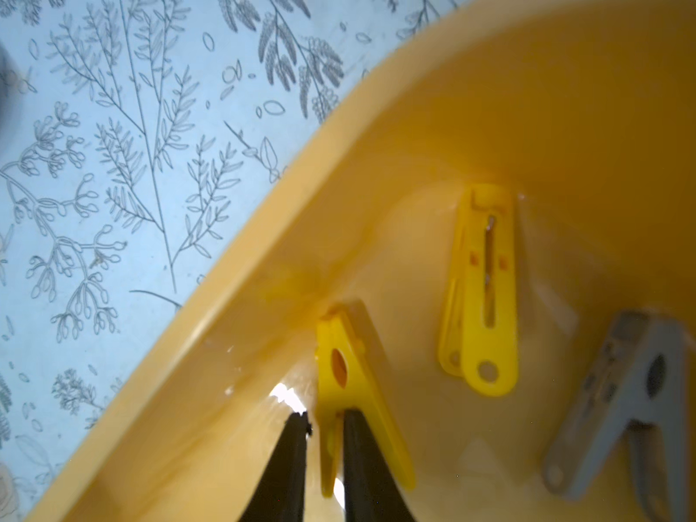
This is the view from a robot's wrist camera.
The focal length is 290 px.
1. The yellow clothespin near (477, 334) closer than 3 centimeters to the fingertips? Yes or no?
No.
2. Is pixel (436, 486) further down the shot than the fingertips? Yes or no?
Yes.
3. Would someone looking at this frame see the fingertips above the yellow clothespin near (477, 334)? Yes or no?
No.
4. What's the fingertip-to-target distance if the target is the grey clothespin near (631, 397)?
8.6 centimeters.
